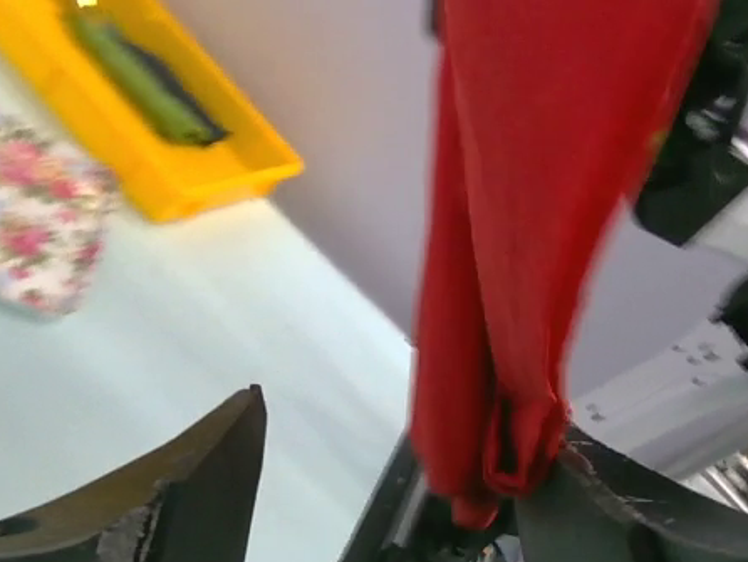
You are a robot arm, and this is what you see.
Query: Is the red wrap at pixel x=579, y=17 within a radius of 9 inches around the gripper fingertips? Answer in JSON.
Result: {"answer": true}
